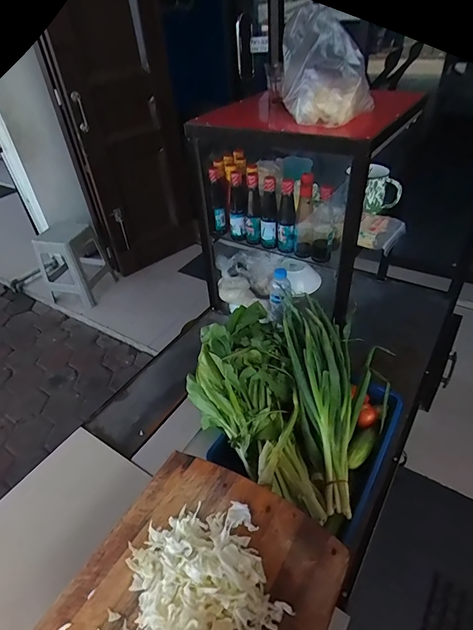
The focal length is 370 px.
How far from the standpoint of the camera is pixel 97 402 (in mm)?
1982

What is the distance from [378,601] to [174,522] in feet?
3.54

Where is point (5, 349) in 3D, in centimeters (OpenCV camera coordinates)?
(-145.8, 22.0, 234.6)

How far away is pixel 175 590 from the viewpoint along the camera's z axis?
0.42 meters

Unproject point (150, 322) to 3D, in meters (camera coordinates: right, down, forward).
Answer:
(-0.542, 0.048, 2.340)

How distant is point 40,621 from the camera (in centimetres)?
42.9

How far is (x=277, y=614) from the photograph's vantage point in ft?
1.35

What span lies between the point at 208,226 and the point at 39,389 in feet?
5.44

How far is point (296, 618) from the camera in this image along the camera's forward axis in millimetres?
409

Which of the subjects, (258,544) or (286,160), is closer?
(258,544)

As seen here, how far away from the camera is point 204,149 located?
77.5 cm

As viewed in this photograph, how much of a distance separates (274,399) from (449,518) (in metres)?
1.11

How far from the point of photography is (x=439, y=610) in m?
1.18

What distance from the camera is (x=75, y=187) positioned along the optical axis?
2.38 m

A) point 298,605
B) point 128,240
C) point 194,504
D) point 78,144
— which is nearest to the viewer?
point 298,605

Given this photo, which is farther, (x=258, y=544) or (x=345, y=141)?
(x=345, y=141)

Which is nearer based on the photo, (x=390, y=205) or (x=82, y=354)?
(x=390, y=205)

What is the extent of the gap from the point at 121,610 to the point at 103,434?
1.286ft

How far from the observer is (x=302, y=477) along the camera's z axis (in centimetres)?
60.3

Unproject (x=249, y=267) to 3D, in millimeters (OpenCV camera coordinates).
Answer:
(37, -137, 1078)

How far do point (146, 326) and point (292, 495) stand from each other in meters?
1.86

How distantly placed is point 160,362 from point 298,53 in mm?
704

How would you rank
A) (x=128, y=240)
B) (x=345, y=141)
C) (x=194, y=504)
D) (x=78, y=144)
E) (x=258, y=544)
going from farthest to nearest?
(x=128, y=240) → (x=78, y=144) → (x=345, y=141) → (x=194, y=504) → (x=258, y=544)
